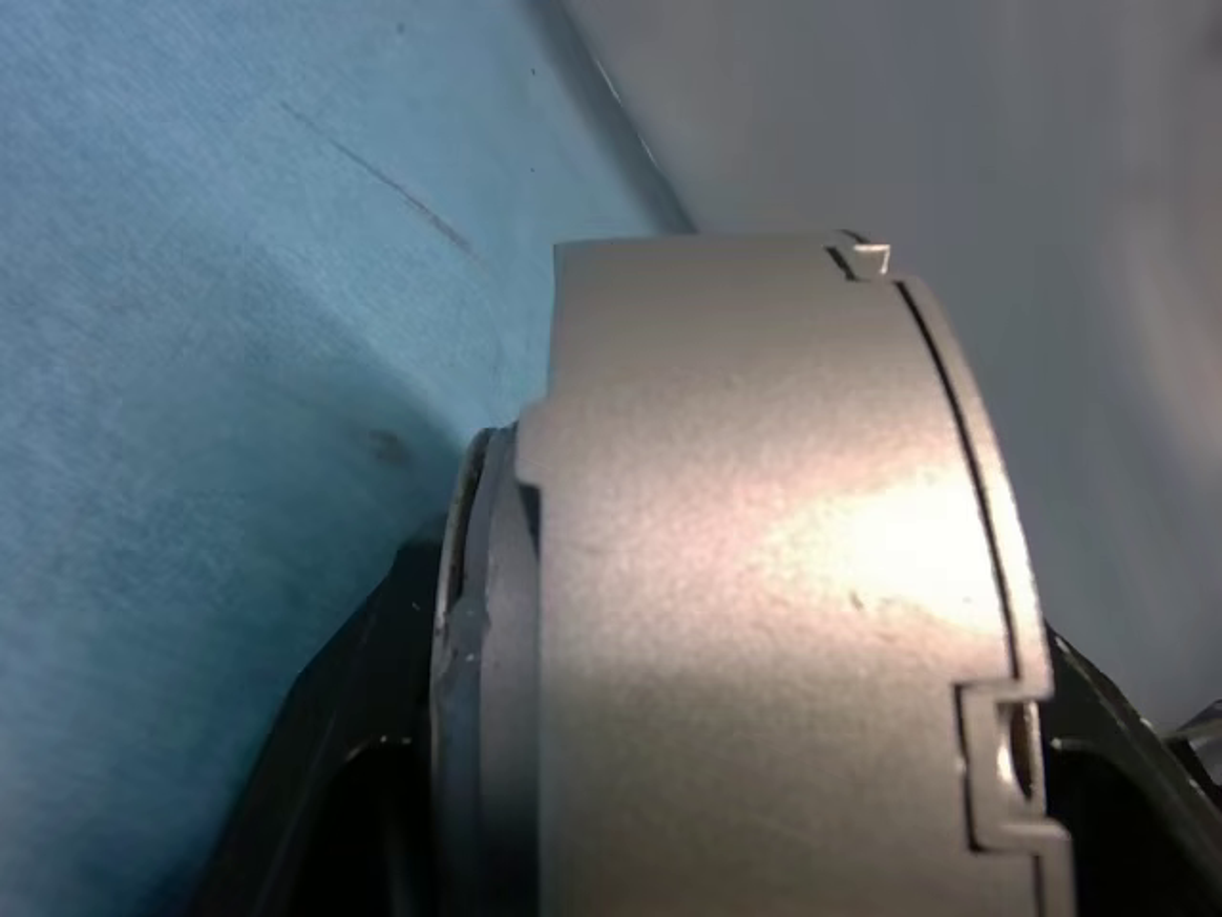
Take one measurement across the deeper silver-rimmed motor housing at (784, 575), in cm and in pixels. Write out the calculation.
Real size ≈ 5.1 cm
Endpoints: (440, 575), (1032, 575)
Size in the image = 1032 - 440 = 592 px
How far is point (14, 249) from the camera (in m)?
0.079
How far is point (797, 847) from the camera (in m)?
0.054
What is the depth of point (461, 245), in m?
0.162
